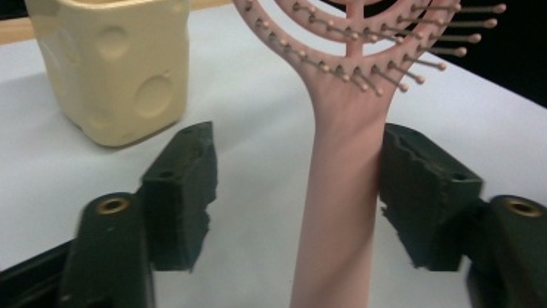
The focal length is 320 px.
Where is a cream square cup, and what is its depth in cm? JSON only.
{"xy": [107, 6], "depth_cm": 17.1}
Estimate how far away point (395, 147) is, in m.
0.090
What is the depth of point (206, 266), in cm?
18.8
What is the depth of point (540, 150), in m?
0.347
